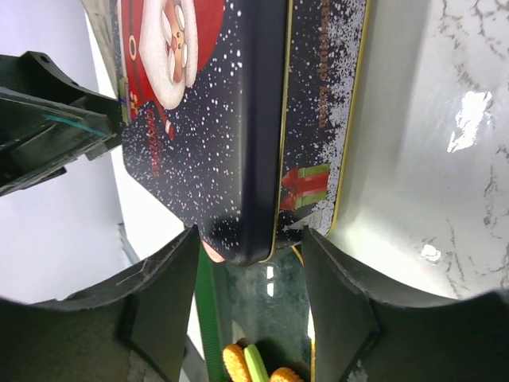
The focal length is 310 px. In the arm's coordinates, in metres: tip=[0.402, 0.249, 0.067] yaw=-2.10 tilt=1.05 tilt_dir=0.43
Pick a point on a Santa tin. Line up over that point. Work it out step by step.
Santa tin: pixel (235, 87)
Where the gripper would land: (249, 235)
Offset right in the picture ≈ 0.013 m, after correcting for the viewing angle (in raw pixels, the point is left of the landing spot)
Offset up in the picture ≈ 0.068 m
Picture right, in the arm's axes = (cos(yaw), sin(yaw)) = (cos(-2.10), sin(-2.10)) = (-0.505, -0.863)
Picture up, in the arm's axes = (-sin(yaw), cos(yaw)) = (0.863, -0.505)
Move = offset right × picture right + offset up × picture up = 0.013 × (-0.505, -0.863) + 0.068 × (0.863, -0.505) = (0.052, -0.046) m
Target = tip + move = (0.402, 0.249) + (0.052, -0.046) = (0.454, 0.203) m
Length of the move = √(0.052² + (-0.046)²) = 0.069 m
Lined up already (within 0.02 m)? 0.069 ≥ 0.02, so no
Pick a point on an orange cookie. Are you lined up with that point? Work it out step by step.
Orange cookie: pixel (234, 358)
Where the gripper would land: (249, 235)
Offset right in the picture ≈ -0.094 m
Offset up in the picture ≈ -0.193 m
Picture right, in the arm's axes = (cos(yaw), sin(yaw)) = (cos(-2.10), sin(-2.10)) = (-0.505, -0.863)
Picture up, in the arm's axes = (-sin(yaw), cos(yaw)) = (0.863, -0.505)
Move = offset right × picture right + offset up × picture up = -0.094 × (-0.505, -0.863) + (-0.193) × (0.863, -0.505) = (-0.119, 0.179) m
Target = tip + move = (0.402, 0.249) + (-0.119, 0.179) = (0.283, 0.428) m
Length of the move = √((-0.119)² + 0.179²) = 0.215 m
Lined up (within 0.02 m)? 0.215 ≥ 0.02, so no
